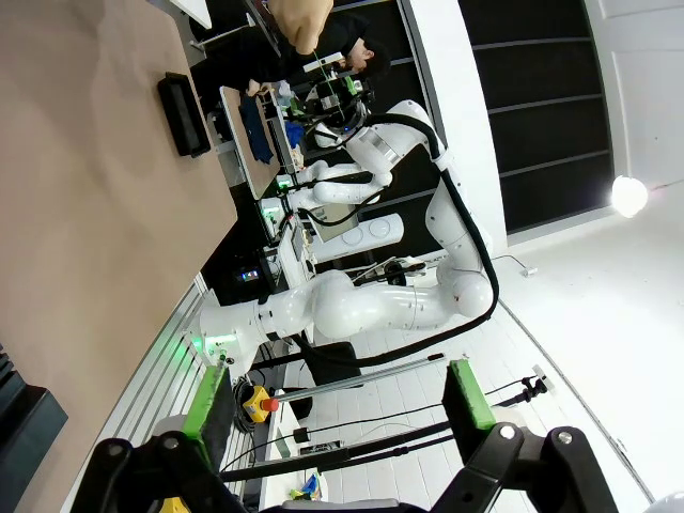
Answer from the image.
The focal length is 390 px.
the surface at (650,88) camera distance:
353 centimeters
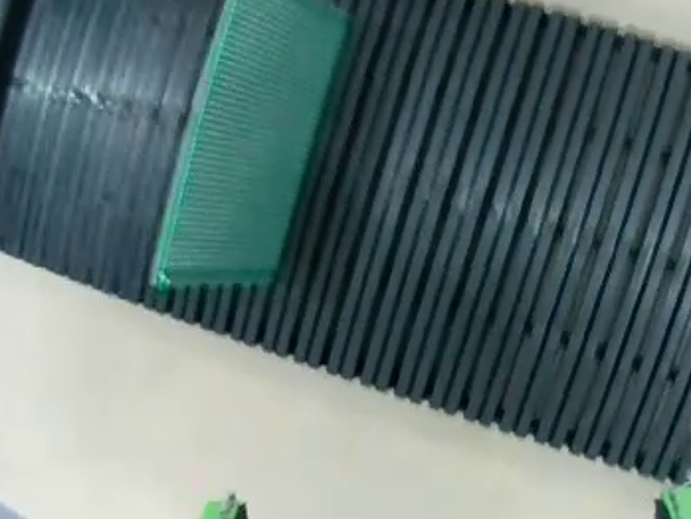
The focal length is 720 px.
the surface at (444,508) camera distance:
31 centimeters
